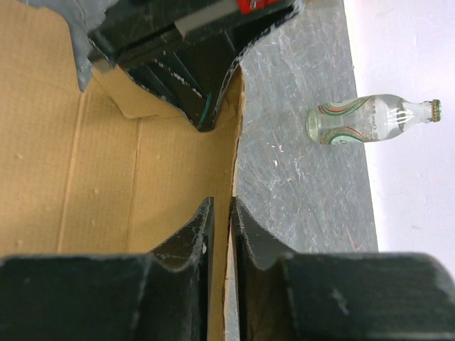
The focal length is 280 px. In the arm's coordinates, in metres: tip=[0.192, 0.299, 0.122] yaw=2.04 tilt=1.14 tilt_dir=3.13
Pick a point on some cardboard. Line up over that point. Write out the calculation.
Cardboard: at (97, 181)
Going straight down, the gripper lands at: (128, 199)
Offset right in the picture ~ -0.025 m
Offset up in the picture ~ 0.015 m
Picture right, in the arm's axes = (cos(yaw), sin(yaw)) = (cos(2.04), sin(2.04)) = (-0.452, 0.892)
Picture up, in the arm's axes = (-sin(yaw), cos(yaw)) = (-0.892, -0.452)
Move = offset right * picture right + offset up * picture up = -0.025 * (-0.452, 0.892) + 0.015 * (-0.892, -0.452) = (-0.002, -0.029) m
Goal = tip + move = (0.192, 0.299) + (-0.002, -0.029) = (0.190, 0.270) m
Length of the move = sqrt((-0.002)**2 + (-0.029)**2) = 0.029 m
Lined up already (within 0.02 m)? 0.029 >= 0.02, so no
